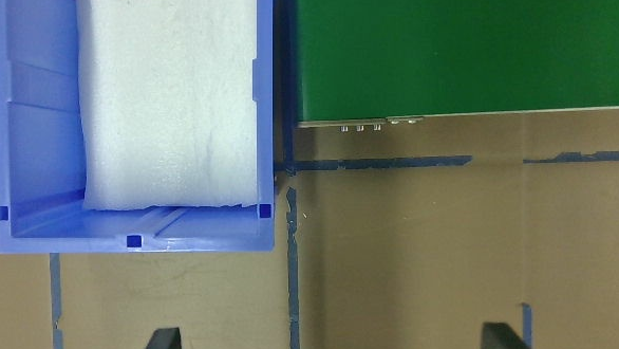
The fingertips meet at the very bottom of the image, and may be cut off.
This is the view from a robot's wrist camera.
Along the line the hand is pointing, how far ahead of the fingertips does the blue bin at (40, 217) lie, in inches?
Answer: The blue bin lies ahead of the gripper tips, along the gripper axis, by 9.1 inches.
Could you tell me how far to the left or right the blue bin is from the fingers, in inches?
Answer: The TCP must translate sideways to align with the blue bin, by 8.4 inches to the left.
